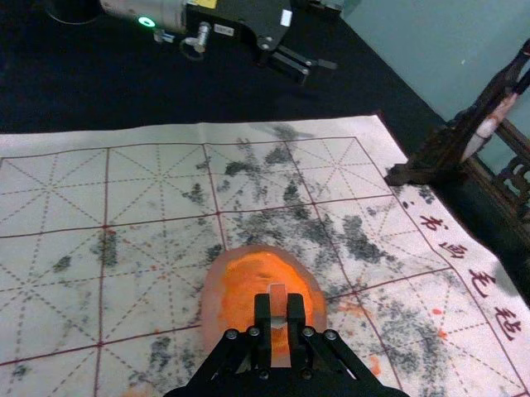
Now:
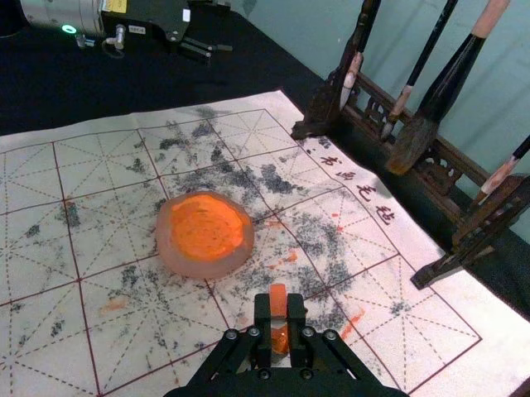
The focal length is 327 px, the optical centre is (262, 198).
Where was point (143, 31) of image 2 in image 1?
[231, 33]
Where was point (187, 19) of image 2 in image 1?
[286, 23]
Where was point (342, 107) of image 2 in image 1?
[465, 158]
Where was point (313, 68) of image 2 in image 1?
[418, 90]
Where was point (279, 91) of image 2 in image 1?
[375, 116]
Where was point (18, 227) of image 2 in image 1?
[48, 255]
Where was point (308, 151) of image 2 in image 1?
[405, 205]
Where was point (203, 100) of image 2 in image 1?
[283, 116]
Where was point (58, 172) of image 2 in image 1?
[106, 188]
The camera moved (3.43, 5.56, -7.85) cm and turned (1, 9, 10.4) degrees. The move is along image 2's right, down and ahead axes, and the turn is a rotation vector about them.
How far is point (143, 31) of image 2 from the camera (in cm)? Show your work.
Match in image 1: (231, 33)
Lens distortion: small
Without the rotation = (231, 33) rotated by (-1, -9, -10.4) degrees = (149, 48)
Disparity in y = 48 - 31 = 17 px
Pixels from centre = 48 - 198 = -150 px
Depth = (focal length * move down - pixels from centre * move ahead) / disparity = (327 * 5.56 - (-150) * (-7.85)) / 17 = (1818.12 - 1177.5) / 17 = 640.62 / 17 = 37.7 cm
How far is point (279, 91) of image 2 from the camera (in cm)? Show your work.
Match in image 1: (375, 116)
Lens distortion: small
Without the rotation = (375, 116) rotated by (-1, -9, -10.4) degrees = (305, 111)
Disparity in x = 305 - 279 = 26 px
Pixels from centre = 305 - 262 = 43 px
Depth = (focal length * move right - pixels from centre * move ahead) / disparity = (327 * 3.43 - 43 * (-7.85)) / 26 = (1121.61 - (-337.55)) / 26 = 1459.16 / 26 = 56.1 cm
